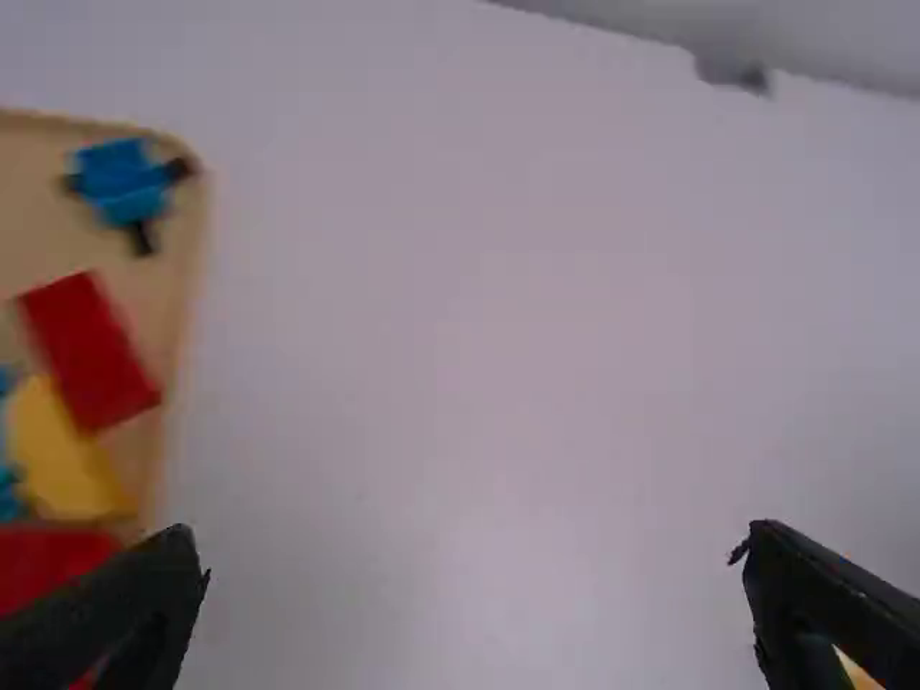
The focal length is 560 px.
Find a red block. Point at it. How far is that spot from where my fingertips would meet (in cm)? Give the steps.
Where the fingertips would meet: at (475, 554), depth ~ 9.5 cm
Red block: at (91, 350), depth ~ 24.0 cm
Forward = object depth - fingertip depth = 24.0 - 9.5 = 14.5 cm
Right of the fingertips ~ -16.5 cm
Down from the fingertips ~ -3.5 cm
Straight-line distance = sqrt(forward**2 + right**2 + down**2) = sqrt(14.5**2 + (-16.5)**2 + (-3.5)**2) = 22.2 cm
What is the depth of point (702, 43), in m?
0.449
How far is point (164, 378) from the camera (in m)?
0.260
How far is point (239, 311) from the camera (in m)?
0.284
